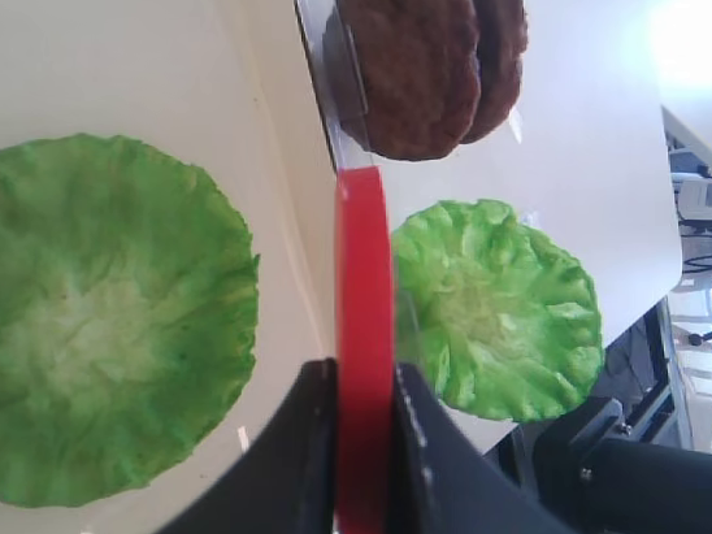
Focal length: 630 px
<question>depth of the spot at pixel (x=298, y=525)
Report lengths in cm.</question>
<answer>Approximately 6.9 centimetres.</answer>
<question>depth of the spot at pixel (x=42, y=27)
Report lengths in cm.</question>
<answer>Approximately 21.8 centimetres.</answer>
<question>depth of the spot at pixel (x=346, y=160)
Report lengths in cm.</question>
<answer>Approximately 29.2 centimetres.</answer>
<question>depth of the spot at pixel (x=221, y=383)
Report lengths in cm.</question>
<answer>Approximately 24.2 centimetres.</answer>
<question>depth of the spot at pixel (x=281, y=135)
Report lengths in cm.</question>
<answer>Approximately 28.4 centimetres.</answer>
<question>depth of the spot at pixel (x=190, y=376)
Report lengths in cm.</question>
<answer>Approximately 23.4 centimetres.</answer>
